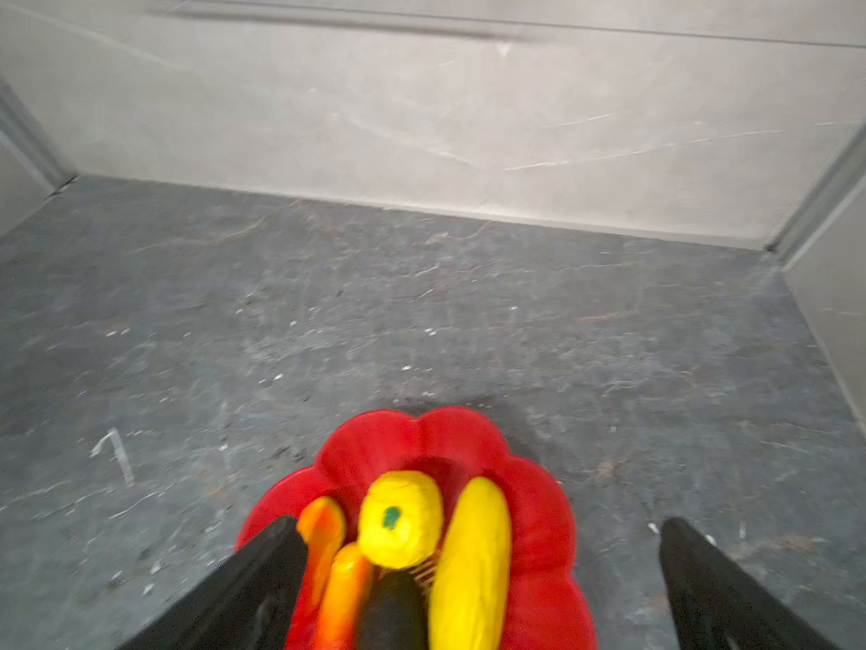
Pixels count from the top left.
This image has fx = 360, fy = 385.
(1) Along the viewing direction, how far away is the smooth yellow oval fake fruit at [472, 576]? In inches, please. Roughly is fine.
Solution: The smooth yellow oval fake fruit at [472, 576] sits about 10 in away.
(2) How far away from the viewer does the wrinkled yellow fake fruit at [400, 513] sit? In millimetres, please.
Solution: It's 257 mm away.
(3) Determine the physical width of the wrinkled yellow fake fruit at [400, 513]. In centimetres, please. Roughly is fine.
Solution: I'd put it at 6 cm.
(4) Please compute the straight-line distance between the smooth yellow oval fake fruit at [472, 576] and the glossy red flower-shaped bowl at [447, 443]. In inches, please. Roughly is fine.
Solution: It's about 4 in.
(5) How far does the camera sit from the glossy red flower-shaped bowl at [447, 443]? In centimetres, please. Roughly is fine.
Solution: 32 cm.
